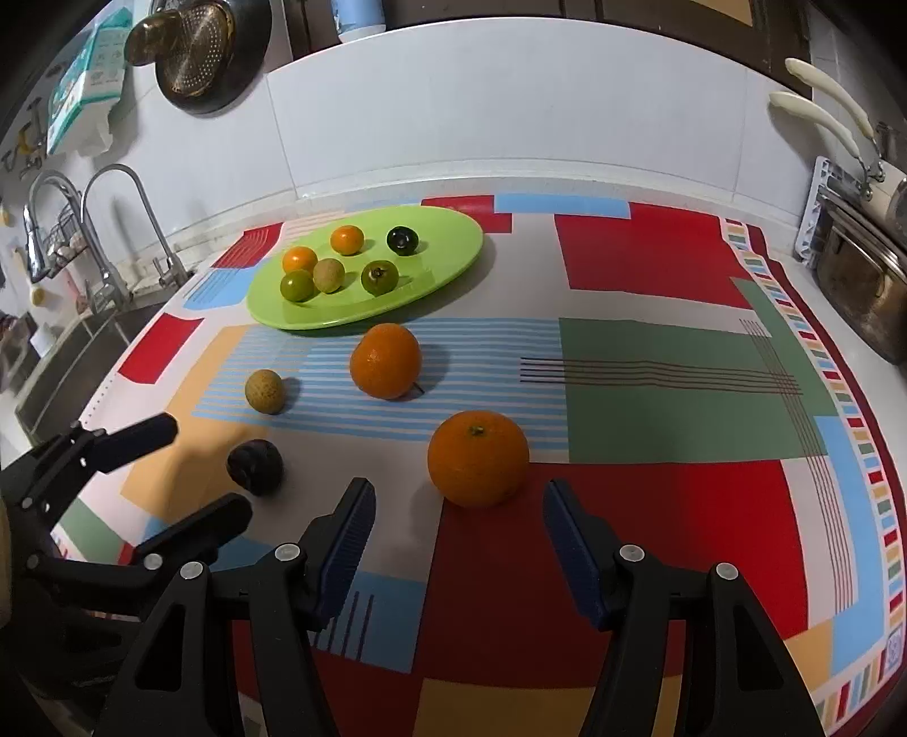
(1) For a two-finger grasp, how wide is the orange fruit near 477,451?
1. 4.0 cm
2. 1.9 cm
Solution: 1
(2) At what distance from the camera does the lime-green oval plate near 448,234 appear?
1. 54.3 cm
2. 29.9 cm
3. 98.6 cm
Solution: 2
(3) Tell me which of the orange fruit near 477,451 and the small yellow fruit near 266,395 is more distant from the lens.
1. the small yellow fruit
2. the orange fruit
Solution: 1
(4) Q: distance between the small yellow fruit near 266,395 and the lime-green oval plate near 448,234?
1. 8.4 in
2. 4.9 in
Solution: 1
